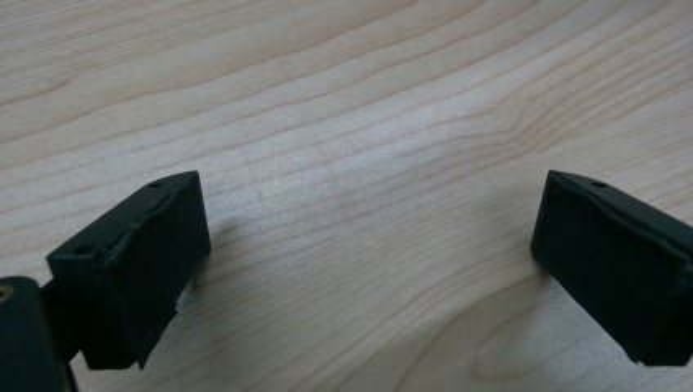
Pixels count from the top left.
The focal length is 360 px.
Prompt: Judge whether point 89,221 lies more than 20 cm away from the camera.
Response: Nope

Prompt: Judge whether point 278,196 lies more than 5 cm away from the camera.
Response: Yep

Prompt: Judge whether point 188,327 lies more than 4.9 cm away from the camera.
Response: Yep

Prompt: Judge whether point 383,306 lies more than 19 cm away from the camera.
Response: Nope

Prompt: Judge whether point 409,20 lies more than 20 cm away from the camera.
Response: Nope

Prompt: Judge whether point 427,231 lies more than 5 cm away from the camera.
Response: Yep

